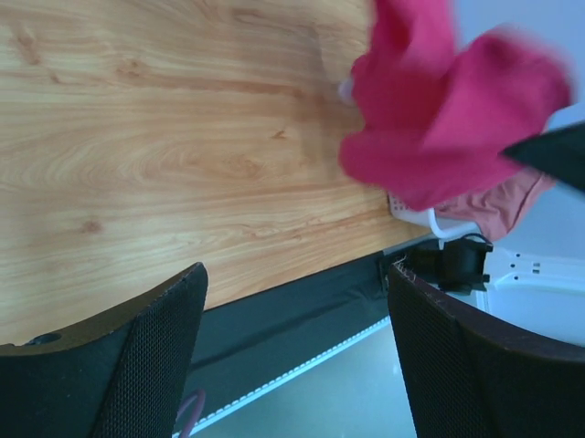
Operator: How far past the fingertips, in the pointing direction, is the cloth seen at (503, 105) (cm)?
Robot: ~18.6 cm.
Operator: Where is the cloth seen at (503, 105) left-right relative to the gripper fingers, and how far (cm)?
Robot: Right: 17.1 cm.
